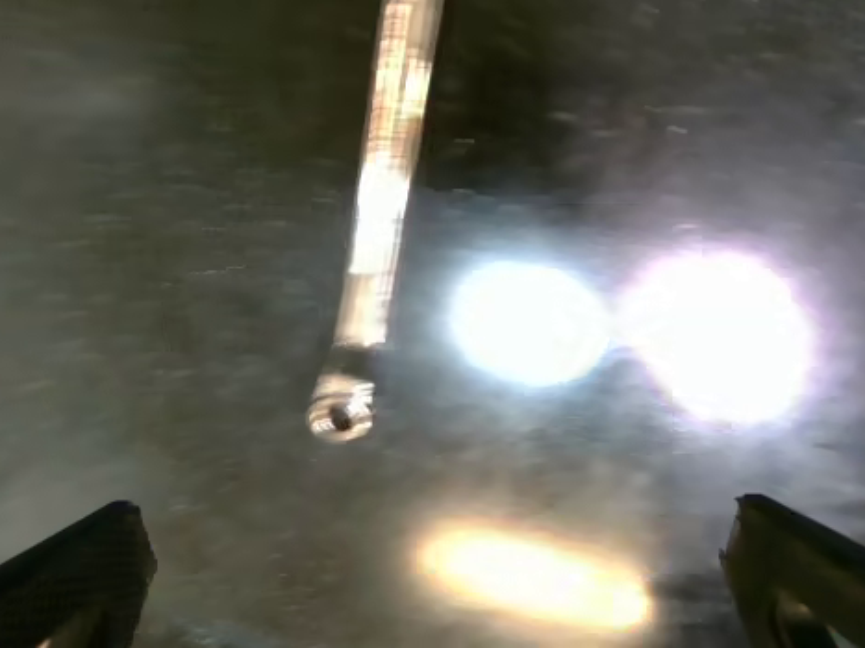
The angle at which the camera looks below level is 67 deg.
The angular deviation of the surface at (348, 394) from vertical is 84 deg.
